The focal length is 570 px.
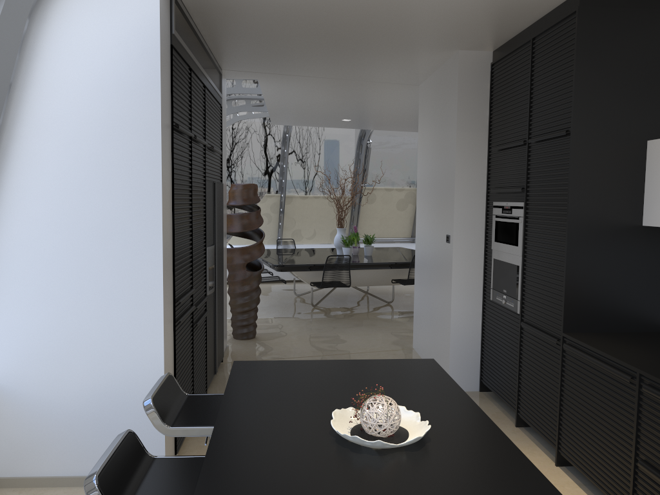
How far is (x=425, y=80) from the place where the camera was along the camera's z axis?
19.4 ft

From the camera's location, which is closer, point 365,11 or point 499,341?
point 365,11

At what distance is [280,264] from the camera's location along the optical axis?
308 inches

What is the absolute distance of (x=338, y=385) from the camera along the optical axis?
247cm

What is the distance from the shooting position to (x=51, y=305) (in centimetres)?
319

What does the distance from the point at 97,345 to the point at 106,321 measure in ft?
0.47

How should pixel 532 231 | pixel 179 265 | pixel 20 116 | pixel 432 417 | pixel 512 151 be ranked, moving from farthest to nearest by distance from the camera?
pixel 512 151 > pixel 532 231 > pixel 179 265 > pixel 20 116 > pixel 432 417

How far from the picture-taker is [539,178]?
3882mm

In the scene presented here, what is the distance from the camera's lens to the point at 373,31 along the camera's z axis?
13.9 ft

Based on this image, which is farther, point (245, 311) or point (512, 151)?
point (245, 311)

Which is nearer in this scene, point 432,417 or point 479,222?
point 432,417

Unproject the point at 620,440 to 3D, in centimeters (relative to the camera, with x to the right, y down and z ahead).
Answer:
(149, 99, 292)

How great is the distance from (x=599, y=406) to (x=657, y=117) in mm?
1761

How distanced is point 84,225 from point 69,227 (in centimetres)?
8

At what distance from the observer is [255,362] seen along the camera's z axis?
9.19 feet

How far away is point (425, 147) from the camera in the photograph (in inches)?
232

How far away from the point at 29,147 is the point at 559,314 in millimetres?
3259

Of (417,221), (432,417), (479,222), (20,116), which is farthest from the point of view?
(417,221)

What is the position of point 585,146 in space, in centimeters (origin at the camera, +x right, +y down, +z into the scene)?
(153, -61, 343)

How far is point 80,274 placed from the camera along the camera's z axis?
3185 mm

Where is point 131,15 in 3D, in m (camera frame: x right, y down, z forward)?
(-1.07, -1.25, 3.08)

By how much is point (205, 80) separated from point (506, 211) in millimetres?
2583

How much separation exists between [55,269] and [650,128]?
3.57m
